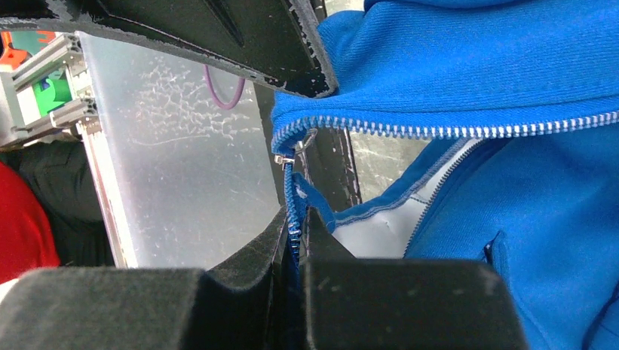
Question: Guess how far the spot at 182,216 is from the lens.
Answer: About 56.0cm

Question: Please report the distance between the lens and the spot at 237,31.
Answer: About 10.6cm

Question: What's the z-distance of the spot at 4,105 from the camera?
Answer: About 72.3cm

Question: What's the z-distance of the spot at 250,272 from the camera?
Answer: About 7.4cm

